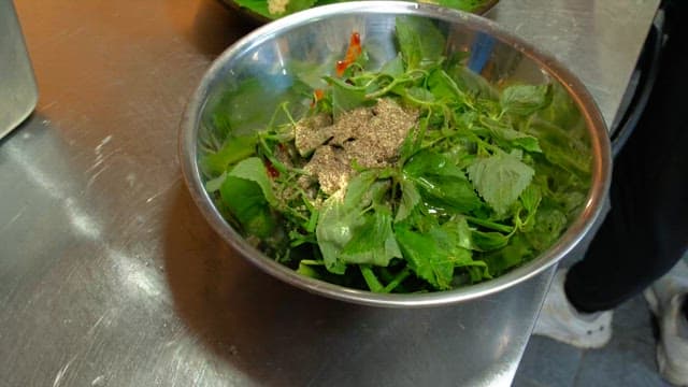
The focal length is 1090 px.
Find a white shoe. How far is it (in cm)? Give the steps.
Location: (571, 319)
Edges: (545, 301), (605, 343)
Apparent size = √((605 - 545)² + (343 - 301)²) = 73 px
Actual size ≈ 11.6 cm
Distance from the camera = focal length · actual size / apparent size = 1090 · 11.6 / 73 = 173.2 cm
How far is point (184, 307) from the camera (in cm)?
98.5
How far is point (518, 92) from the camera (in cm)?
106.3
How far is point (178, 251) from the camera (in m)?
1.03
